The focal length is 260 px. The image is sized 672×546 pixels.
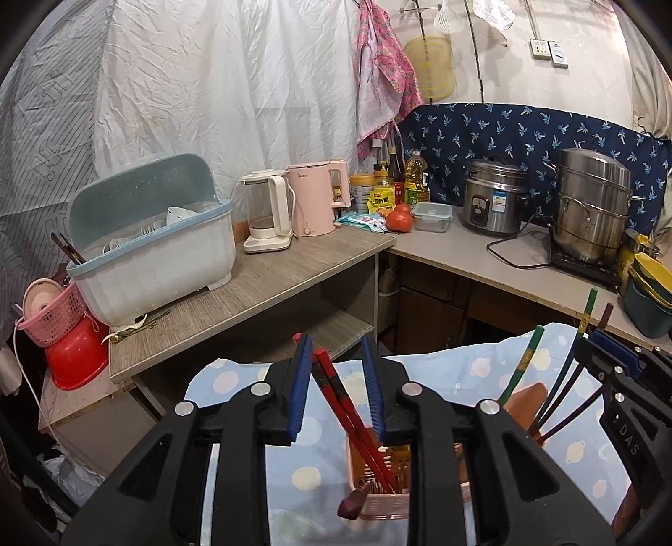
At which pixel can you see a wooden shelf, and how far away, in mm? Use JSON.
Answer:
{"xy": [261, 286], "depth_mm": 563}

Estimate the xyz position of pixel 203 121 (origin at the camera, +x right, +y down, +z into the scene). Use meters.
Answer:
(-0.396, -0.450, 0.596)

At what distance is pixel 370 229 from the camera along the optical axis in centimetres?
84.9

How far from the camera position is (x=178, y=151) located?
1.929 ft

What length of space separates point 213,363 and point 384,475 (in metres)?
0.354

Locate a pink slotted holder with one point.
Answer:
(382, 492)

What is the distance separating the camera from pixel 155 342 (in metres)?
0.390

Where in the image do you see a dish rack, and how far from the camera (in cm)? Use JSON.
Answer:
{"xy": [155, 251], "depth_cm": 40.9}

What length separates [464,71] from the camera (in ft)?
2.825

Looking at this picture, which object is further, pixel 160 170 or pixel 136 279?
pixel 160 170

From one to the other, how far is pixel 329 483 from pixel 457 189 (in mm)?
1285

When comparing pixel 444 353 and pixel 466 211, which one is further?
pixel 466 211

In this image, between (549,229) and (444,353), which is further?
(549,229)

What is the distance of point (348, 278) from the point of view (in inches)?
36.92

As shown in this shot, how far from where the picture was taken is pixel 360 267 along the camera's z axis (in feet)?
2.869

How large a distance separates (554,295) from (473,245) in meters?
0.332

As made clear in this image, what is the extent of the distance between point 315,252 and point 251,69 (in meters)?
0.690

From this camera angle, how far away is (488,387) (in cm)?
31.8

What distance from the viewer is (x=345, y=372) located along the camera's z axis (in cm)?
38.6

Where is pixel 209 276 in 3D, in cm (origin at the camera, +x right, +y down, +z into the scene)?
(-28.5, 0.8, 53.1)
